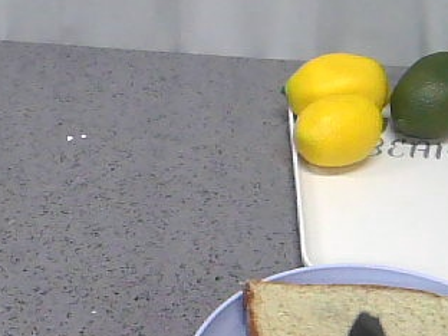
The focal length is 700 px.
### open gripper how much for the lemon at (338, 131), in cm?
6.7

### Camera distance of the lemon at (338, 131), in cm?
54.0

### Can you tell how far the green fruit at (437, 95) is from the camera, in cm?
57.5

